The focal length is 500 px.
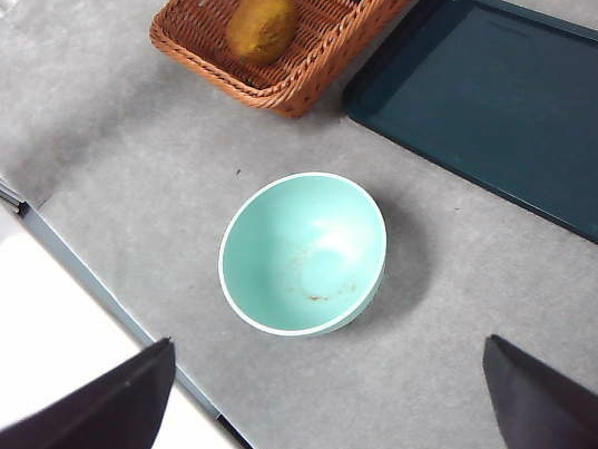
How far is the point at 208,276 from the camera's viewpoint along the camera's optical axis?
0.42 metres

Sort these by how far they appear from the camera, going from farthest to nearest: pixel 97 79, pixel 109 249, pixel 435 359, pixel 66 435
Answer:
pixel 97 79, pixel 109 249, pixel 435 359, pixel 66 435

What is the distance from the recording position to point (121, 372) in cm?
10.4

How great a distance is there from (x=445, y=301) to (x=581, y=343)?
0.285ft

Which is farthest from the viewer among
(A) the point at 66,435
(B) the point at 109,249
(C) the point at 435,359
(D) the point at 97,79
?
(D) the point at 97,79

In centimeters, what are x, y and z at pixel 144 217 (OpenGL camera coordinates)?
(-14.0, 0.6, -46.7)

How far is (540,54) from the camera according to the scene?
0.40m

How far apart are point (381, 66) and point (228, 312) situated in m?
0.25

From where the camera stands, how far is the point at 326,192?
0.37 meters

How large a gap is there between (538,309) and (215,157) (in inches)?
11.91

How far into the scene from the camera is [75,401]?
0.303ft

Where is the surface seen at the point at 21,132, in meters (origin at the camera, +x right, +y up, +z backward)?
(-0.304, 0.102, -0.577)

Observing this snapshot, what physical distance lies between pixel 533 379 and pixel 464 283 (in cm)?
26.2

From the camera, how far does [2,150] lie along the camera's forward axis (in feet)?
1.88

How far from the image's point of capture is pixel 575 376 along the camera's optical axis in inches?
11.77

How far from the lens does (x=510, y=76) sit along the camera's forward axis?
0.40 m

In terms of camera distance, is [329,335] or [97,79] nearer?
[329,335]

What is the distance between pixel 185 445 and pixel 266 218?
17.1 cm

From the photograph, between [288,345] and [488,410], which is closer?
[488,410]

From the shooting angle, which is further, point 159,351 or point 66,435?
point 159,351

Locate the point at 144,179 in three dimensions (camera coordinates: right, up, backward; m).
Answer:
(-0.146, 0.042, -0.488)

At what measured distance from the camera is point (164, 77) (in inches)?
21.36

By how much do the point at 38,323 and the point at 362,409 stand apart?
0.961 ft
